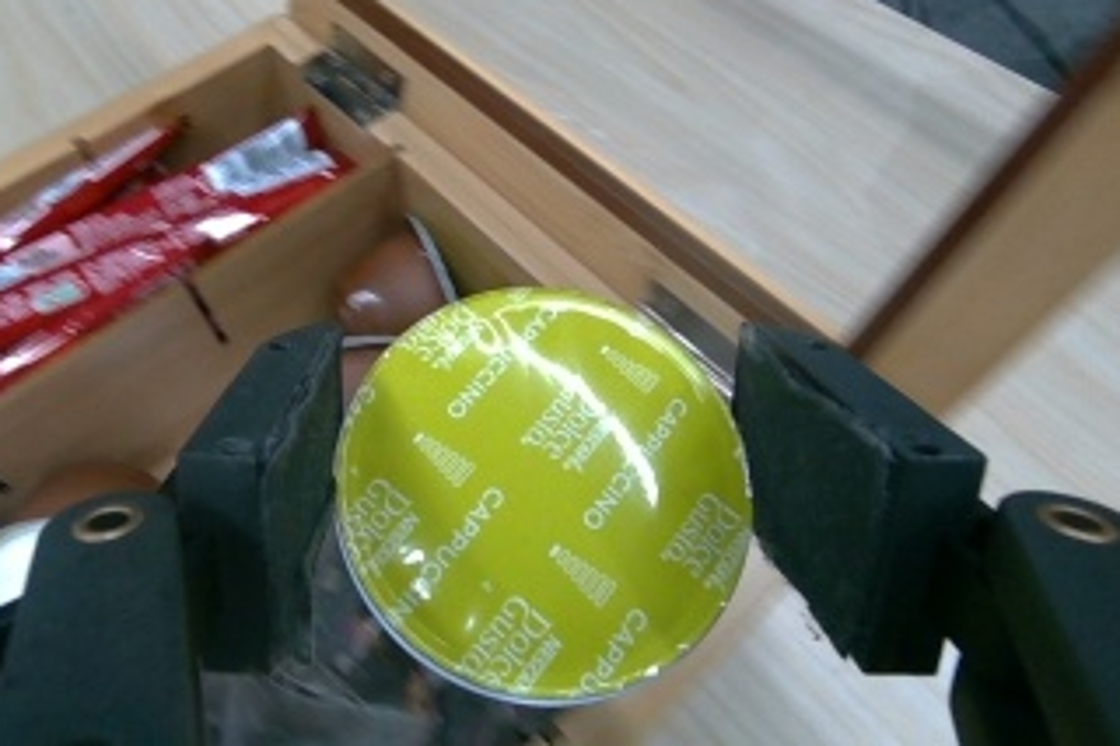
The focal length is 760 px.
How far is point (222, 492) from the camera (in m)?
0.07
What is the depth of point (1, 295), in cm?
19.3
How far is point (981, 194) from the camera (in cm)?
12.8
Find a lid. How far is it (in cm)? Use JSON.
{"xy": [547, 492], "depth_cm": 7.9}
